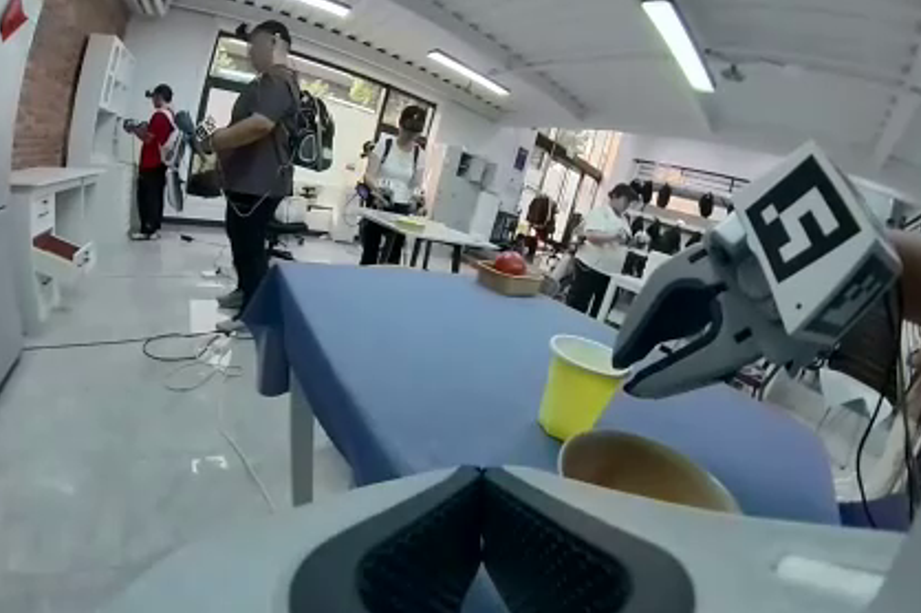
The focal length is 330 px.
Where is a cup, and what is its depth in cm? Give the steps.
Position in the image: (582, 382)
Endpoints: (548, 385), (613, 396)
Size in the image = √((613 - 548)² + (396 - 385)²) = 66 px
True size ≈ 5.6 cm
Distance from the camera = focal length · true size / size in the image = 330 · 5.6 / 66 = 28.0 cm
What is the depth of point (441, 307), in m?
0.551
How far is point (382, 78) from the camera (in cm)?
435.4
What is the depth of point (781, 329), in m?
0.155
